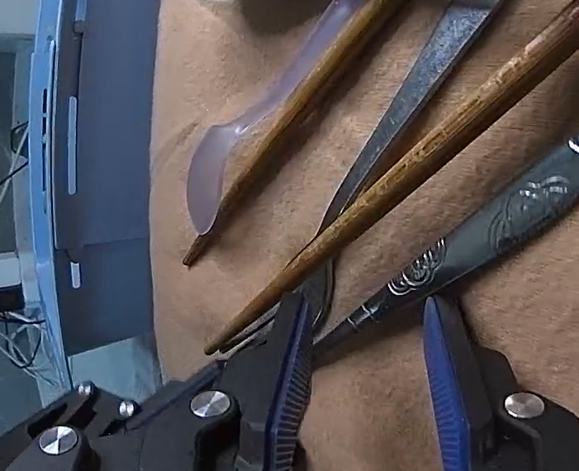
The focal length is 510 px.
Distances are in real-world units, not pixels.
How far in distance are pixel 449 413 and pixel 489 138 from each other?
0.189ft

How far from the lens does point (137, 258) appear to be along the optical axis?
29.1 cm

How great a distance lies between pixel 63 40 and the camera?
0.225 m

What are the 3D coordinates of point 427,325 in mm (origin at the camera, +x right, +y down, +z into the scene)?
(31, 21, 111)

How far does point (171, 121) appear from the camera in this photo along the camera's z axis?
22.3 centimetres

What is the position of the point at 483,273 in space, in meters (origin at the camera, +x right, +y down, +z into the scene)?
(0.042, 0.009, 0.107)

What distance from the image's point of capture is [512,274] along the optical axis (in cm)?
10.0

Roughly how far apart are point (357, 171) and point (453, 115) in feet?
0.128

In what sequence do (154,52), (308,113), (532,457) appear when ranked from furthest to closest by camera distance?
(154,52), (308,113), (532,457)

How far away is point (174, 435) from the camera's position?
0.079 m

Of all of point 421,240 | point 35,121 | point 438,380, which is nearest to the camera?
point 438,380

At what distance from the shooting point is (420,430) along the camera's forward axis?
0.126 m

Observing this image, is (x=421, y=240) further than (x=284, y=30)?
No

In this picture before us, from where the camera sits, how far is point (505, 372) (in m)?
0.090

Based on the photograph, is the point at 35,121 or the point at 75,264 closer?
the point at 75,264

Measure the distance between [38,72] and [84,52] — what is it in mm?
168

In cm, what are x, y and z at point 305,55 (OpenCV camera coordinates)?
(0.4, -5.1, 14.0)

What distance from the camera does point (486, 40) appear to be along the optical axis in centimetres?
9.8

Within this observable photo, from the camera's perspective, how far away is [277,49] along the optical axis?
0.158 metres

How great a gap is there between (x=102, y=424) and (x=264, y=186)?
12.0cm

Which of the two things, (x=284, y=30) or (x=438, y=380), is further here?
(x=284, y=30)

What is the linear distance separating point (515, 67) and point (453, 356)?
0.057 metres

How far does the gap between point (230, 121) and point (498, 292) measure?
0.107 metres
